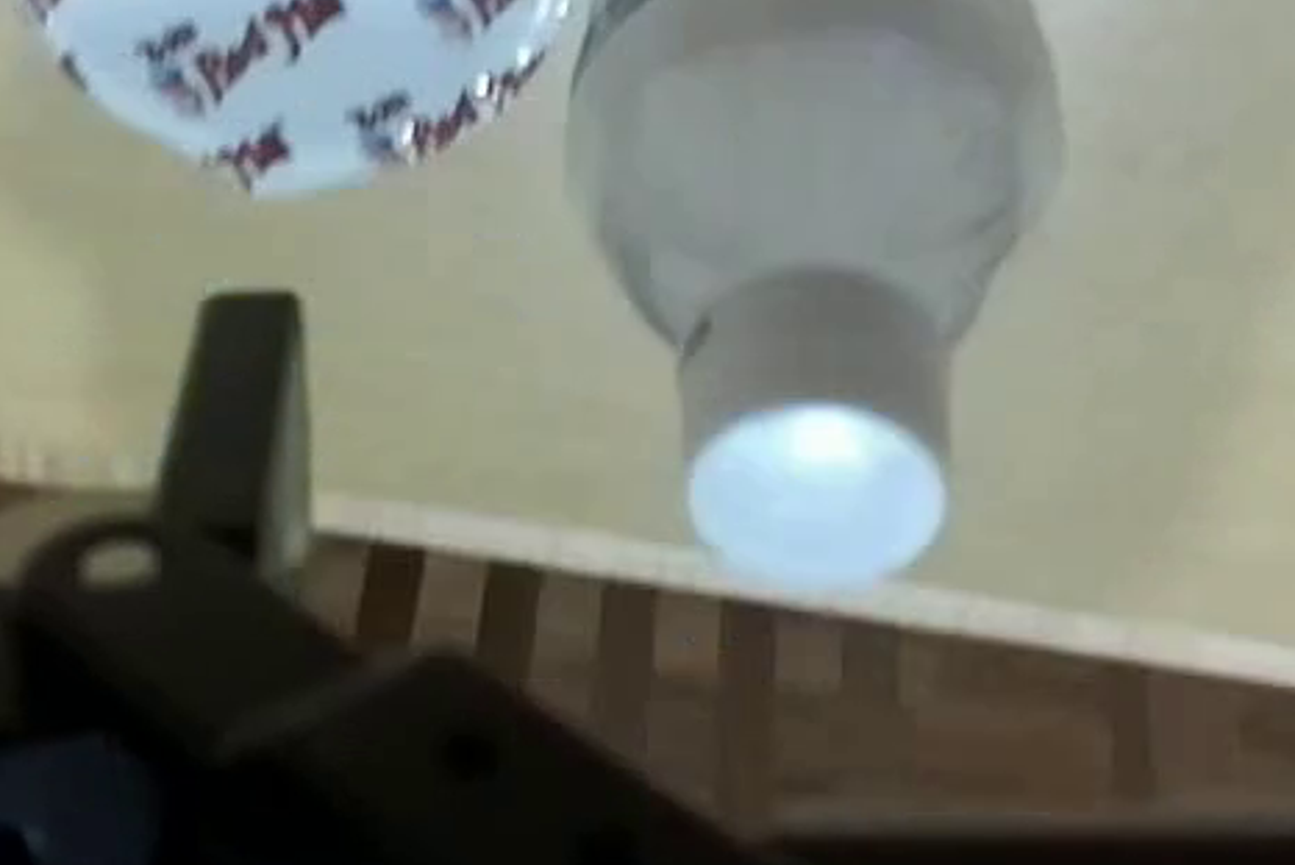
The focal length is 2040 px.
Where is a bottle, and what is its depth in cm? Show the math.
Pixel: (812, 73)
Edges: (581, 47), (1056, 121)
Size in pixels = sqrt((1056 - 581)^2 + (121 - 47)^2) = 481 px
Physical size ≈ 6.2 cm
Distance from the camera = focal length * physical size / size in pixels = 2040 * 6.2 / 481 = 26.3 cm
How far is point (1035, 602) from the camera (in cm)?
54.2
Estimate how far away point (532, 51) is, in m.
0.345
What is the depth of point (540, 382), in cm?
51.0
